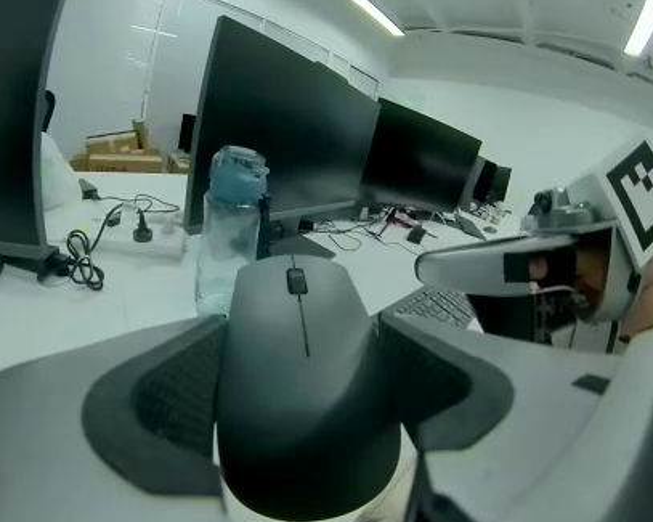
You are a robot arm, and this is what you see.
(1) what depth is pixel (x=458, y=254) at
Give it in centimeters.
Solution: 15 centimetres.
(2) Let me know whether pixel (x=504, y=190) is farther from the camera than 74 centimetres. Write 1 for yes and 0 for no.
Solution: 1
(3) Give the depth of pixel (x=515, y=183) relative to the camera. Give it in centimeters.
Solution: 303 centimetres.
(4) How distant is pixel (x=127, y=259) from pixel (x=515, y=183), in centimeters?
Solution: 429 centimetres.
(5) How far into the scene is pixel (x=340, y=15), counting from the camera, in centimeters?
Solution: 241 centimetres.
